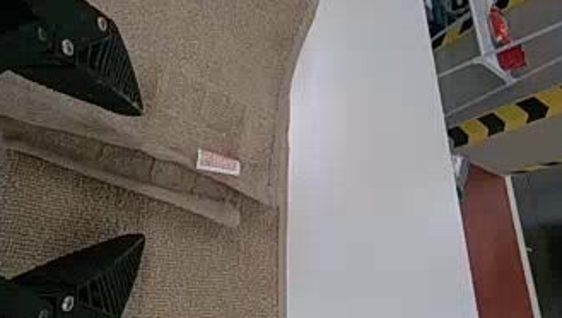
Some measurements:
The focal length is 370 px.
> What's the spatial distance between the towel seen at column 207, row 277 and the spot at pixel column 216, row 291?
~0.010 m
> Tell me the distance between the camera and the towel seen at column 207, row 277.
~0.224 m
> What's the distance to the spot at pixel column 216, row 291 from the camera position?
~0.224 m
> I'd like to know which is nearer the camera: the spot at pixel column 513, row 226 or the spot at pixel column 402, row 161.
The spot at pixel column 402, row 161
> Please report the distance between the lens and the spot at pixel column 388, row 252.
~0.339 m
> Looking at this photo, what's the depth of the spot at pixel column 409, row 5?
~0.527 m
